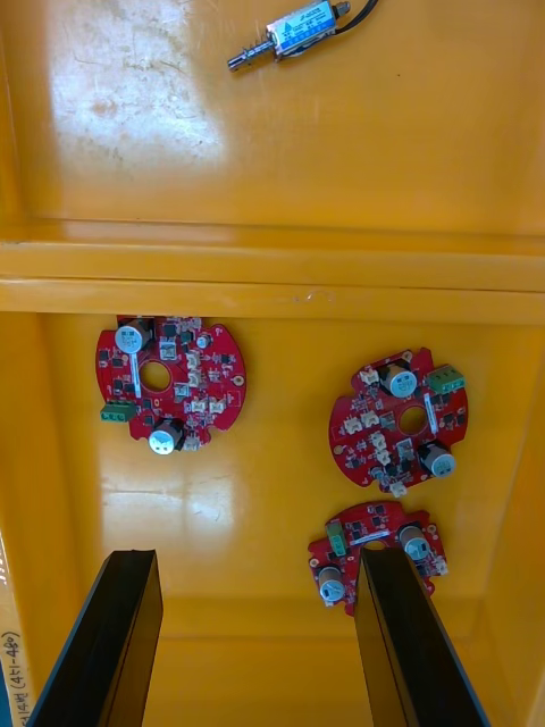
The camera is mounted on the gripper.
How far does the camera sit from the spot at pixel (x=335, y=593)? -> ~296mm
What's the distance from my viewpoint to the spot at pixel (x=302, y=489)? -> ~297mm
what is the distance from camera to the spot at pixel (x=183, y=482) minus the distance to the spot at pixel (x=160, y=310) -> ~103mm
